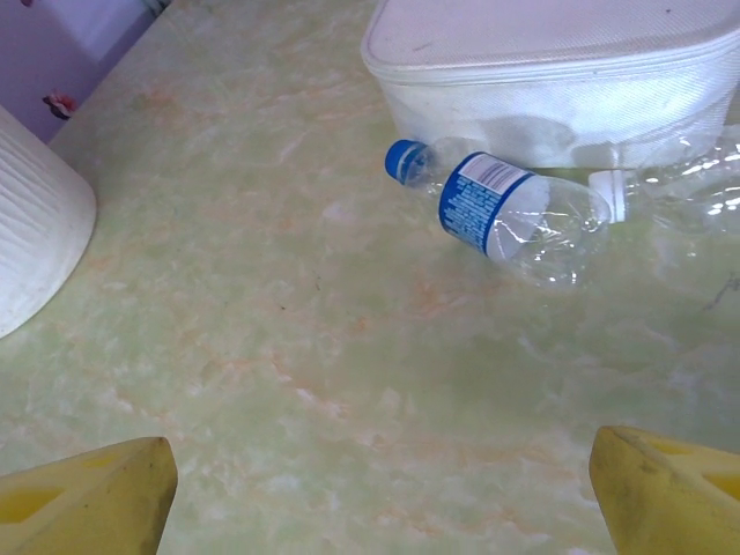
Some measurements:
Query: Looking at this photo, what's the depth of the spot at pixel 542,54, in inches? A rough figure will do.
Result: Roughly 10 inches from the viewpoint.
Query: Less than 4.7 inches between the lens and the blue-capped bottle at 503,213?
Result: no
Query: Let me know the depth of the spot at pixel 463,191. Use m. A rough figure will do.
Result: That's 0.27 metres.
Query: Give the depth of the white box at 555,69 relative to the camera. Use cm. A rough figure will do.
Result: The camera is 25 centimetres from the white box at 555,69.
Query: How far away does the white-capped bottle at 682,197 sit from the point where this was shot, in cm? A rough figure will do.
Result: The depth is 28 centimetres.
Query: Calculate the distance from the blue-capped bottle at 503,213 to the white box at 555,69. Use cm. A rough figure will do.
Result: They're about 8 centimetres apart.
